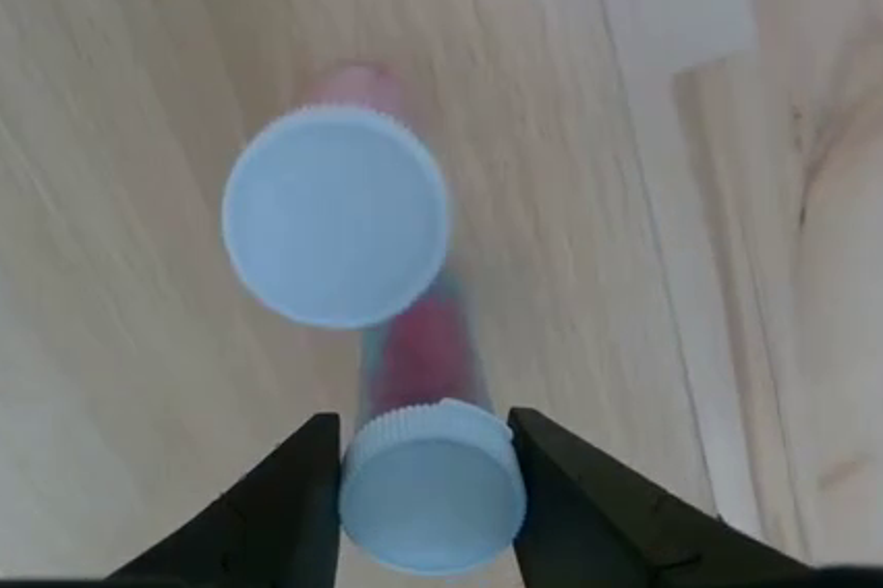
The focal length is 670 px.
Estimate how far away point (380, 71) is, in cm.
12.6
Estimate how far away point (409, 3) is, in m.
0.122
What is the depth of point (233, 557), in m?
0.061
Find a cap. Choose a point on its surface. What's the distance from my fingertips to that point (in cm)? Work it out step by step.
Where the fingertips would meet: at (415, 440), depth ≈ 10.9 cm
Cap: at (334, 201), depth ≈ 7.5 cm
Ahead = object depth - fingertip depth = 7.5 - 10.9 = -3.4 cm
Right of the fingertips ≈ -1.2 cm
Down from the fingertips ≈ -3.2 cm
Total distance = √(ahead² + right² + down²) = √((-3.4)² + (-1.2)² + (-3.2)²) = 4.8 cm
